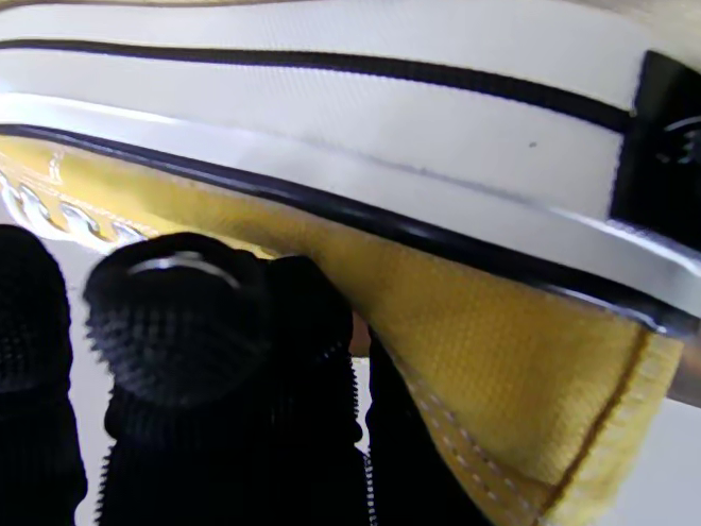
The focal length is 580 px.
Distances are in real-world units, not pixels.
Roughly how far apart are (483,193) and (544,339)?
23 mm

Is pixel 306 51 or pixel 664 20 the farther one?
pixel 664 20

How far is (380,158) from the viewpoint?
9.5 centimetres

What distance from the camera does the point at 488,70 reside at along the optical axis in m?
0.089

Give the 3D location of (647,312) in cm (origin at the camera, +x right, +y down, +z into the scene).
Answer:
(4.1, 0.7, 8.9)

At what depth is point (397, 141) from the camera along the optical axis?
0.094 m

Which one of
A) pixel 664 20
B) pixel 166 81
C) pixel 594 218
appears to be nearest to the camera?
pixel 594 218

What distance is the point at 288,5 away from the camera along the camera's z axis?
9.9cm

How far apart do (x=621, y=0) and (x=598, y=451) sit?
321 mm

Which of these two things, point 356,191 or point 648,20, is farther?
point 648,20

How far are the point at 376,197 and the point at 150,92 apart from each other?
52mm

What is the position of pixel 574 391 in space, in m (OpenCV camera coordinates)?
(0.032, 0.019, 0.092)

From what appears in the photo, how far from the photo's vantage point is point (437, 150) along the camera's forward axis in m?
0.091

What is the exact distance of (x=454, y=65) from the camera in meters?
0.090

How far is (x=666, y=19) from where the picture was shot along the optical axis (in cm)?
34.8

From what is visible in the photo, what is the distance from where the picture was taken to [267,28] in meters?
0.101

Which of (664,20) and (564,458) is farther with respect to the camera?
(664,20)

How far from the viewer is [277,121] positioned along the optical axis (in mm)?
101

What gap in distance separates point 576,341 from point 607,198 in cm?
2.1

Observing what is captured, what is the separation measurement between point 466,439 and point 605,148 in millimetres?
47

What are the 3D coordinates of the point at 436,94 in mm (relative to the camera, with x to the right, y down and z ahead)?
(13, -26, 91)

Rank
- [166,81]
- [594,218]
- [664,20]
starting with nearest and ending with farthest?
[594,218] < [166,81] < [664,20]

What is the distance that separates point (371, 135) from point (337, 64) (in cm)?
1.4
